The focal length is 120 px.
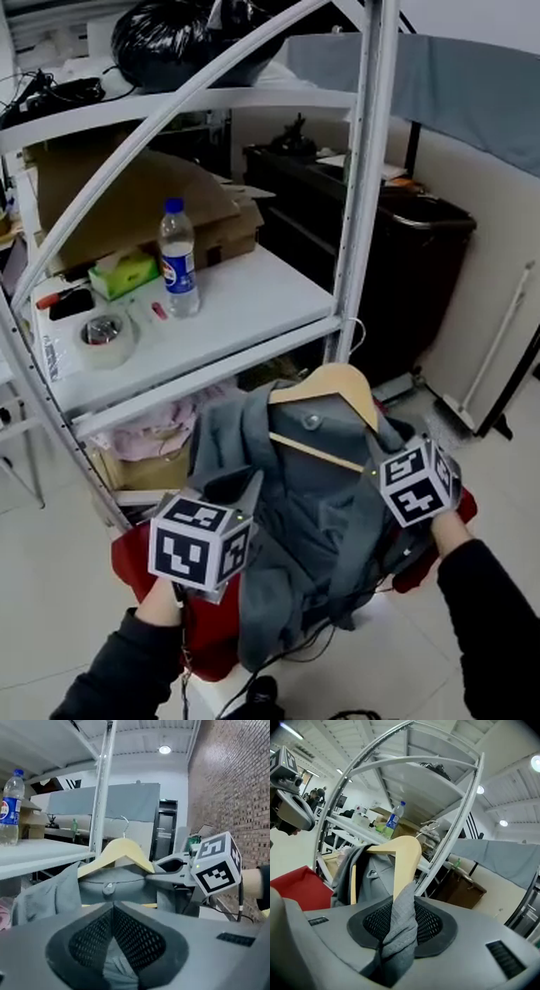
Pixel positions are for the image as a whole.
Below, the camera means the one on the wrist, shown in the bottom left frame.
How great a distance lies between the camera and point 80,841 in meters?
1.070

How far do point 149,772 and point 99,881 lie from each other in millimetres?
6419

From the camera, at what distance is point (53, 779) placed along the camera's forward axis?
2.931 m

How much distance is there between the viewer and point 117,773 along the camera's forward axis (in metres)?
5.170

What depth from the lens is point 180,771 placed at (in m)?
5.018

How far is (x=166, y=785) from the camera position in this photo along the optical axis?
5166mm

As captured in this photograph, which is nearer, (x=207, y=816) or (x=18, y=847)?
(x=18, y=847)

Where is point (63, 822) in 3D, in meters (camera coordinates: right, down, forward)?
(-1.291, -0.583, 1.818)

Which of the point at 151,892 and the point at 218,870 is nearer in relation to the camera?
the point at 218,870

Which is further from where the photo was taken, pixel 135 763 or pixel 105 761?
pixel 135 763

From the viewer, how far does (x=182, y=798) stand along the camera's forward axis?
5283mm

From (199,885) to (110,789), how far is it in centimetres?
185.7

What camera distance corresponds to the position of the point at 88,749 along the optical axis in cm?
33.8

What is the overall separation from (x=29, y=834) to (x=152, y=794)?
61.09 inches

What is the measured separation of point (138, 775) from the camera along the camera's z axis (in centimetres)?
512.0

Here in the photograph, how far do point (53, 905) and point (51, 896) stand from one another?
0.014m

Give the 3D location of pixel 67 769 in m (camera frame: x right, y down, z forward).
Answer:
(-0.346, -0.457, 0.453)
